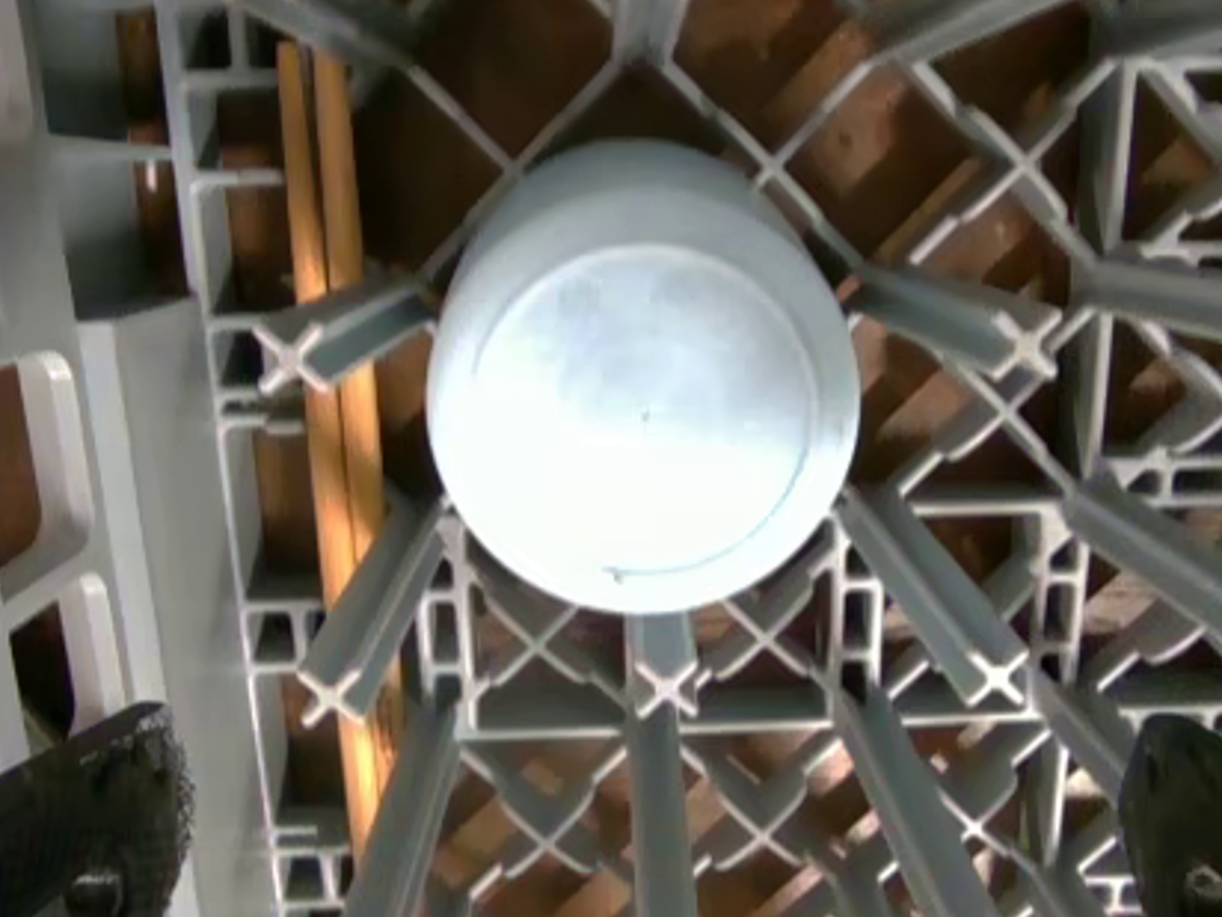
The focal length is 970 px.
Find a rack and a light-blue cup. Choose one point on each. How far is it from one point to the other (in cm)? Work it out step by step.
Rack: pixel (1181, 321), depth ~ 19.6 cm
Light-blue cup: pixel (645, 372), depth ~ 12.4 cm
Offset across the image ~ 11.1 cm
Depth offset = 19.6 - 12.4 = 7.2 cm
Distance = sqrt(offset across the image**2 + depth offset**2) = sqrt(11.1**2 + 7.2**2) = 13.2 cm
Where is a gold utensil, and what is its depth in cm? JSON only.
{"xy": [336, 209], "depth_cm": 20.1}
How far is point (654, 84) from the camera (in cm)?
21.2
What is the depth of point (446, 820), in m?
0.25
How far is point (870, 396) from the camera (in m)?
0.23
